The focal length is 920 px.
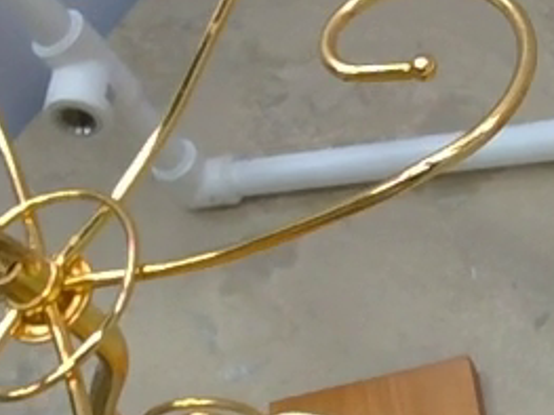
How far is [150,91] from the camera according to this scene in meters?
0.748

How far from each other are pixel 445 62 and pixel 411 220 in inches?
5.08

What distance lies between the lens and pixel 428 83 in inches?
24.98

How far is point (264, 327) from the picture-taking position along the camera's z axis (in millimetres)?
580

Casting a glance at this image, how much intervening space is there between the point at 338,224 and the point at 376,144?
0.058m

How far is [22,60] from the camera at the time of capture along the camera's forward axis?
0.790m

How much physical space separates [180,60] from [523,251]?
1.129 feet

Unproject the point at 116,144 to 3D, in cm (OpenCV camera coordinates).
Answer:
(-12.2, -4.8, 72.7)

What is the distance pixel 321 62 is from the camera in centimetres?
68.8

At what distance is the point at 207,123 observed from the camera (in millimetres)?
701

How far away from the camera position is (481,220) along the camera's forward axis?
557 mm

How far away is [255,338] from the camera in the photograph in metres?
0.579

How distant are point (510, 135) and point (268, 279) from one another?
180 millimetres

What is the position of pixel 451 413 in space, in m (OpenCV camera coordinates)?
(0.094, 0.110, 0.476)

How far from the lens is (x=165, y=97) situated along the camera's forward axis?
2.419ft

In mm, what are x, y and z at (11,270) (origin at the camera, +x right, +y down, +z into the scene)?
(-62, 15, 222)

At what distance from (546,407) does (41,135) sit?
18.72 inches
